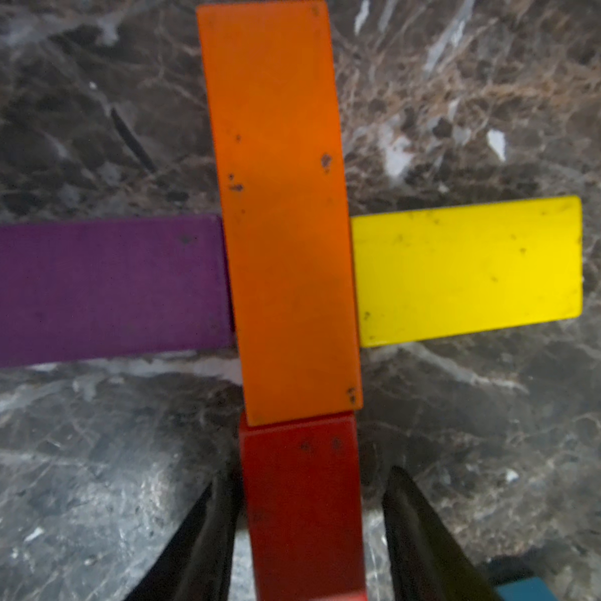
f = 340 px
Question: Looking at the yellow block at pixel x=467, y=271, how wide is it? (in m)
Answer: 0.030 m.

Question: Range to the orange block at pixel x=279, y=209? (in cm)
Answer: 7.7 cm.

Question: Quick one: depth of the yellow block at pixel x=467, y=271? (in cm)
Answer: 8.3 cm.

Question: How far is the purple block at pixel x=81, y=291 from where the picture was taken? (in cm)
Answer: 7.3 cm.

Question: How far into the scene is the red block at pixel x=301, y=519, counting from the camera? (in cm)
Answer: 8.4 cm.

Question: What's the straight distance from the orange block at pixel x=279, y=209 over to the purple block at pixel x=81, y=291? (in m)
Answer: 0.046 m.

